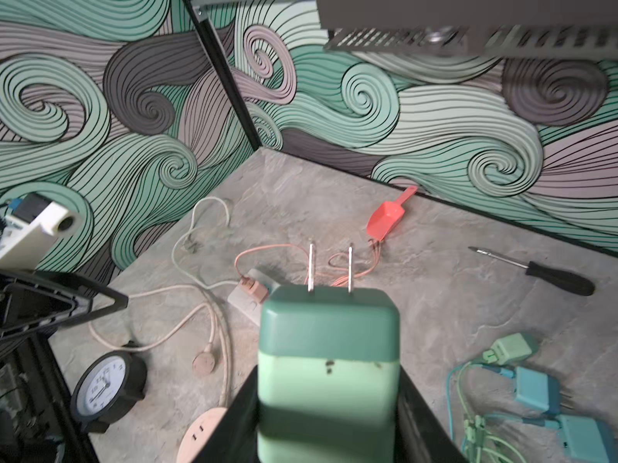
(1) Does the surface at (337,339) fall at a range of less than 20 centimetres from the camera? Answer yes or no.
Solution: yes
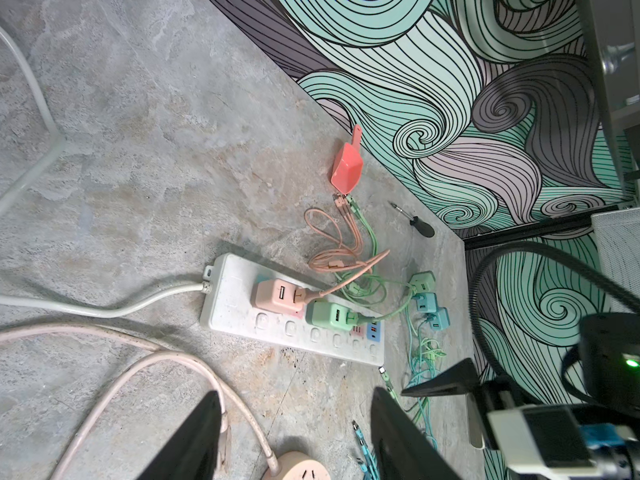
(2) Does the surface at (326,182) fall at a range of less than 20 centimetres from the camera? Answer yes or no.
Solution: no
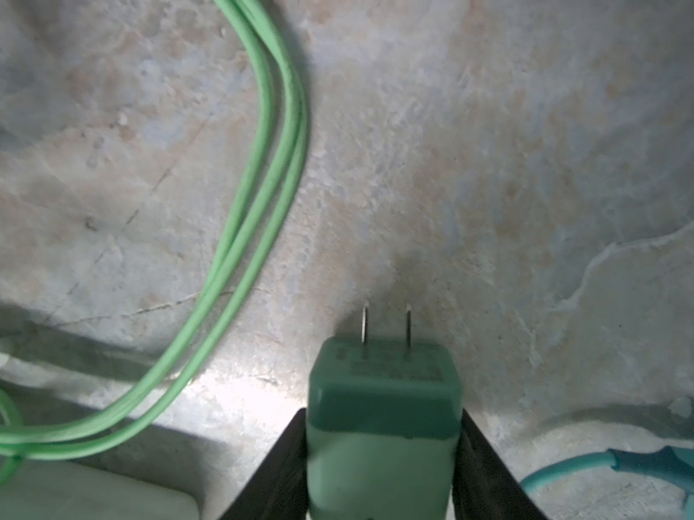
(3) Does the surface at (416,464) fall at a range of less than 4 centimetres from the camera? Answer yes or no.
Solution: no
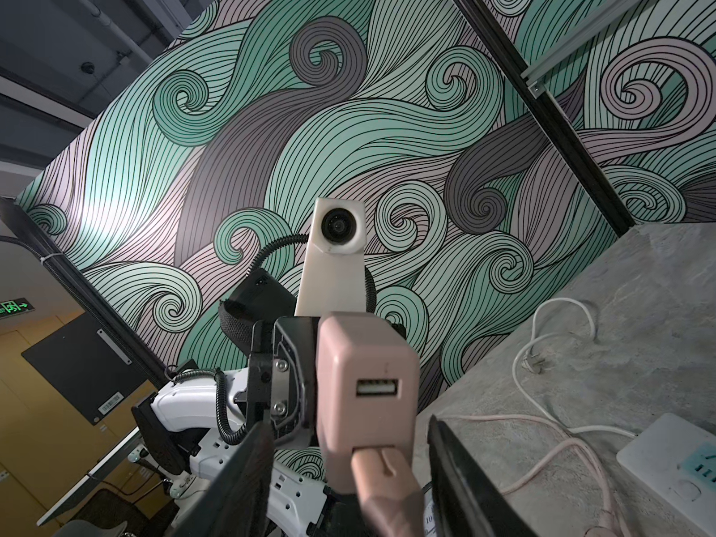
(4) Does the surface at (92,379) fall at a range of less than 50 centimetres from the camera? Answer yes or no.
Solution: no
